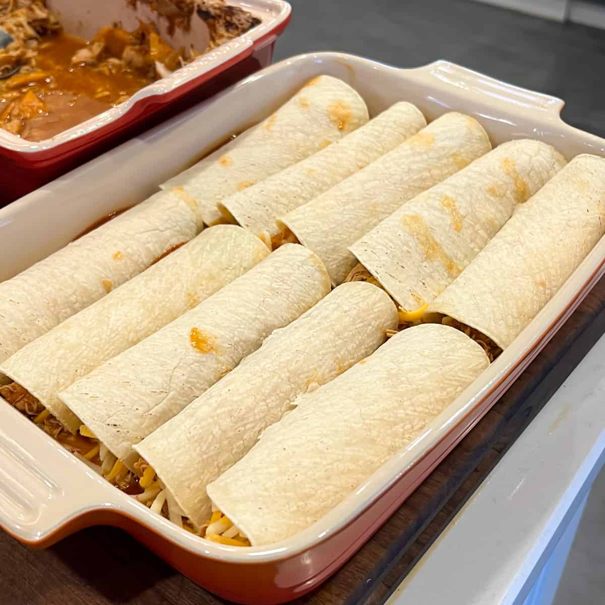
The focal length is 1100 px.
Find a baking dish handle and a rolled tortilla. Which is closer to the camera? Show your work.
Baking dish handle: pixel (487, 88), depth ~ 68.3 cm
Rolled tortilla: pixel (345, 432), depth ~ 48.9 cm
Comparison: 48.9 < 68.3
Answer: rolled tortilla
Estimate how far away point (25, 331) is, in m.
0.548
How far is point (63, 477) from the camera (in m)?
0.449
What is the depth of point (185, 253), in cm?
58.6
